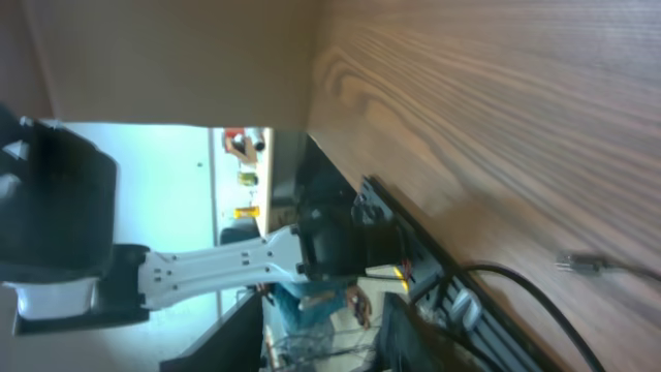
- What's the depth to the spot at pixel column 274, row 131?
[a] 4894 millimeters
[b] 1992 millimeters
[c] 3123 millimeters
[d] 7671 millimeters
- b
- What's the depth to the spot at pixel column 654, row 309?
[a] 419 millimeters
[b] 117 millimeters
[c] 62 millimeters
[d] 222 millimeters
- d
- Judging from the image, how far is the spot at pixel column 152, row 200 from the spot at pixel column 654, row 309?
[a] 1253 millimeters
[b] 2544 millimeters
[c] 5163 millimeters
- b
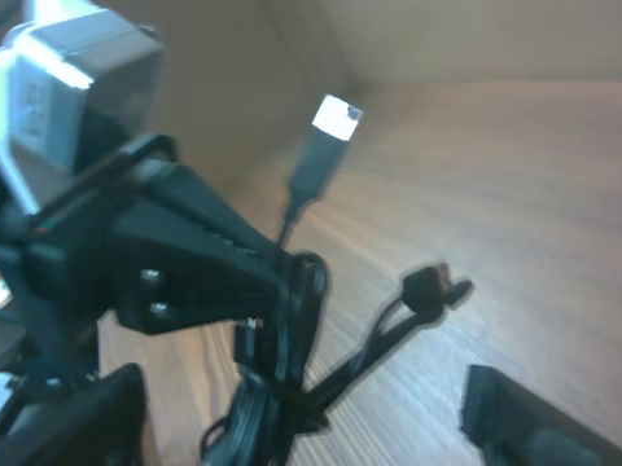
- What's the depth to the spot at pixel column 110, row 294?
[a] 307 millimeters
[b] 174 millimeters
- b
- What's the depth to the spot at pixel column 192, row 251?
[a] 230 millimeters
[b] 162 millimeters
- b
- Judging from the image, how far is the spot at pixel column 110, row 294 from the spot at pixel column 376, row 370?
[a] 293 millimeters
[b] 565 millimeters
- a
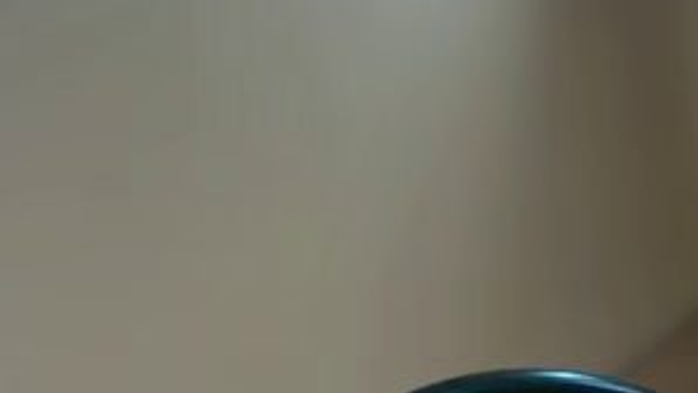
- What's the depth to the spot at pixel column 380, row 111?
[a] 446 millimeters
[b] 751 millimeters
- b
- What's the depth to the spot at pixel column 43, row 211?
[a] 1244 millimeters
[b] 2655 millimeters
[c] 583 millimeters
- c
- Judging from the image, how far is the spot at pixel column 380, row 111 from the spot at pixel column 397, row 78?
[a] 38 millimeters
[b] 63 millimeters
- a
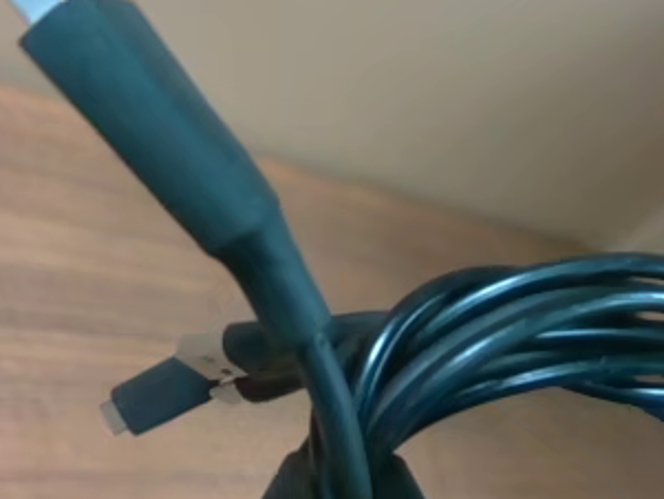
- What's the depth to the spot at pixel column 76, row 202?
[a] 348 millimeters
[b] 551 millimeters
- b
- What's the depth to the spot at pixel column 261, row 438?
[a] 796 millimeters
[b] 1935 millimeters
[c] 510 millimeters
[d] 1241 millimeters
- c
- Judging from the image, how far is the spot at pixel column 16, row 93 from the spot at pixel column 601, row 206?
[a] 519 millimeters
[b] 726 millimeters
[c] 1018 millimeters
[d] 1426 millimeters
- b
